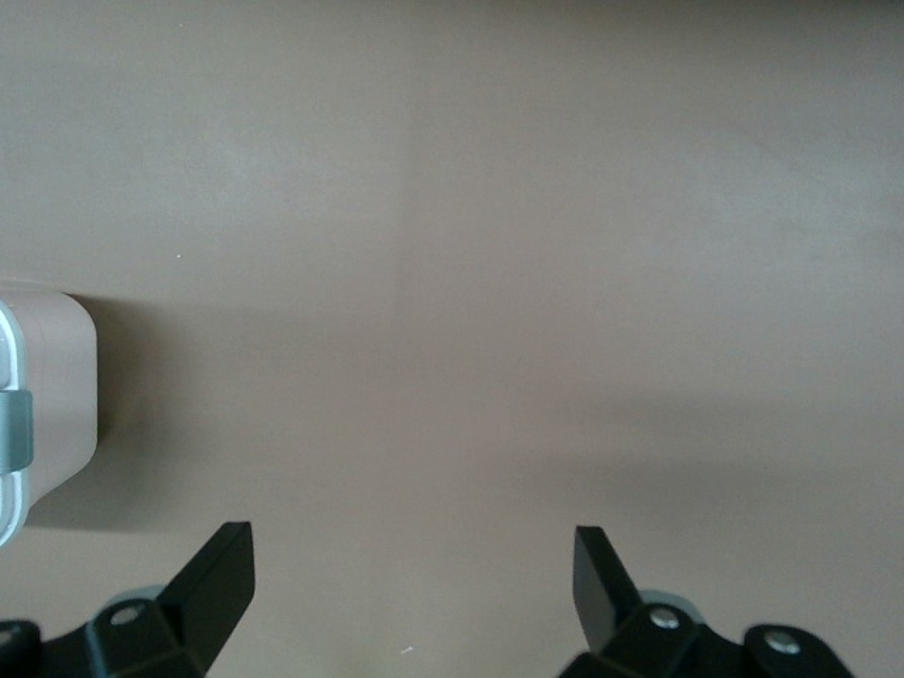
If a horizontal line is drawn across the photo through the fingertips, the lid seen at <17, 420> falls above it.
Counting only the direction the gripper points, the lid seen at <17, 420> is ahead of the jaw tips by 25.4 cm.
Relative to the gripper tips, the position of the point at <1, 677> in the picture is lower.
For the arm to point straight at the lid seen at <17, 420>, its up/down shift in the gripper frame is 3.0 cm down.
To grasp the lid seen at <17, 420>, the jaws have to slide left.
